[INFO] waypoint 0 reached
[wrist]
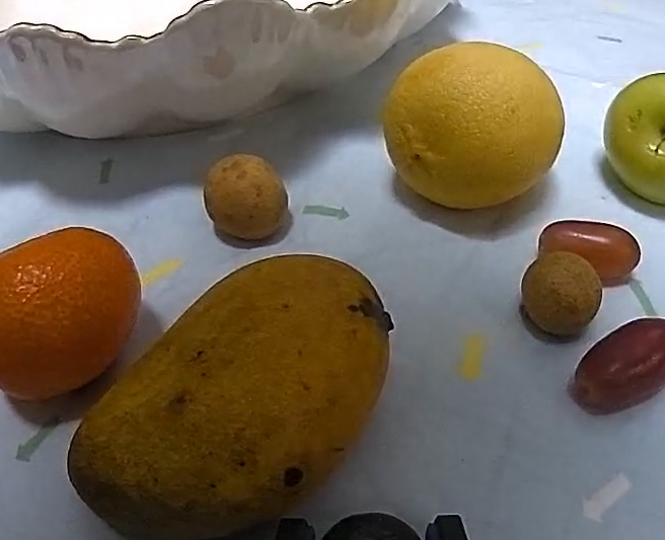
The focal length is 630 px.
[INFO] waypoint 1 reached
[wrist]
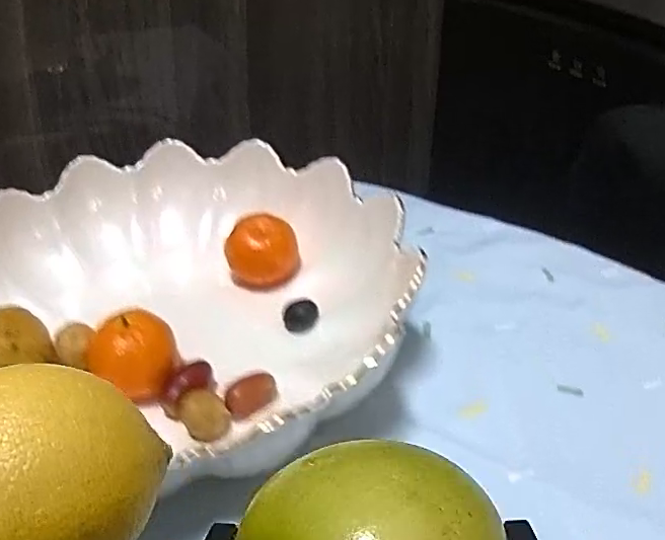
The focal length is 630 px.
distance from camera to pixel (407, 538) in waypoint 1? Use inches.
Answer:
3.2 inches
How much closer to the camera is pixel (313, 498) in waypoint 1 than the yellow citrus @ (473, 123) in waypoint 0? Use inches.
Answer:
3.1 inches
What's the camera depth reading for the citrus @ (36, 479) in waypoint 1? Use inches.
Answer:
4.3 inches
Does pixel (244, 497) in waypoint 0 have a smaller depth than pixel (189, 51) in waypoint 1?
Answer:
yes
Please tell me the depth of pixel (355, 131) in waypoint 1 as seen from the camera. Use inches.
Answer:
29.2 inches
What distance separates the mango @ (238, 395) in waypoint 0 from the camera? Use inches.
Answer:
4.4 inches
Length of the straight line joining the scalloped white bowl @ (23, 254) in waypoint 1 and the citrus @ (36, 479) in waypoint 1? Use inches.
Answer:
12.0 inches
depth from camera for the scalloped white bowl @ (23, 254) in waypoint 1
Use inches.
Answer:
14.7 inches
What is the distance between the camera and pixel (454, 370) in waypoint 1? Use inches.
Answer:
13.1 inches
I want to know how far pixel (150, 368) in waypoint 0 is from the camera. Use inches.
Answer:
4.8 inches
